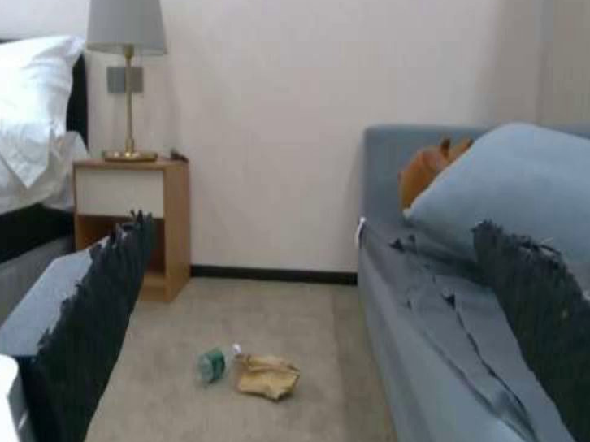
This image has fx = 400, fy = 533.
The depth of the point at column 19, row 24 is 1.87 metres.
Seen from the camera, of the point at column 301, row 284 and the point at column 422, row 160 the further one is the point at column 301, row 284.
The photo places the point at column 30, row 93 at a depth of 1.60 metres.
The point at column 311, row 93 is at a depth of 1.85 metres.
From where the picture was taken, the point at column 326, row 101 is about 1.85 metres away.
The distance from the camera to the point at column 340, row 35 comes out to 1.81 metres.
